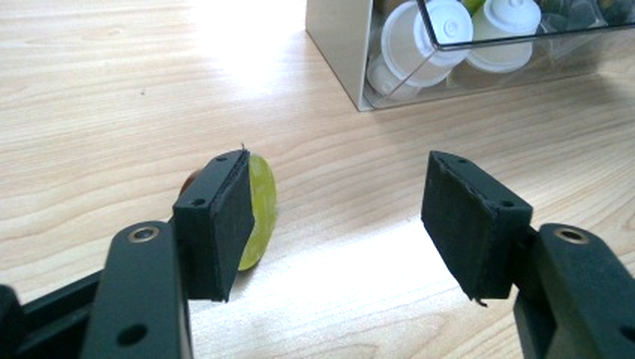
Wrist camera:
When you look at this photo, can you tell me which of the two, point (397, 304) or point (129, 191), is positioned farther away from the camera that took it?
point (129, 191)

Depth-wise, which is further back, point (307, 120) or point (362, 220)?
point (307, 120)

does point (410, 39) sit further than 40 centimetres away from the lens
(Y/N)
N

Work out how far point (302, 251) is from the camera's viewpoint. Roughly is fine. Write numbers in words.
seventeen centimetres

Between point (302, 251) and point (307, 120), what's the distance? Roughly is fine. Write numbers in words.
ten centimetres

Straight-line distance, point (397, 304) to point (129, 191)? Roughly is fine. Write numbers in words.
sixteen centimetres

